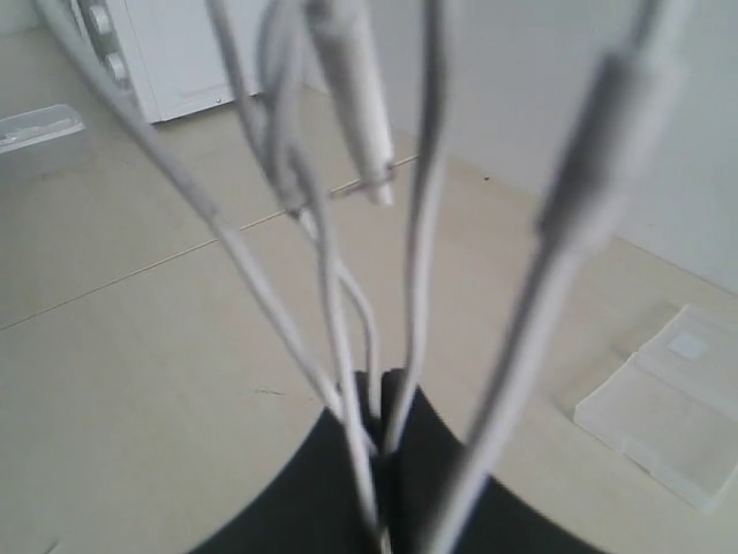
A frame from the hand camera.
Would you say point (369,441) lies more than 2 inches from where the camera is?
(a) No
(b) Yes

b

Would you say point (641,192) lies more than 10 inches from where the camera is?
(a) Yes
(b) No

a

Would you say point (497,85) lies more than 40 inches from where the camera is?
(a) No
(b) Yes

a

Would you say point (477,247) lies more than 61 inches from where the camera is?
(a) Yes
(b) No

b

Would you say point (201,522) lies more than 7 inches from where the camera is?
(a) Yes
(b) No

a

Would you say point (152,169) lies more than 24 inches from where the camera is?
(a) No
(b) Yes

b

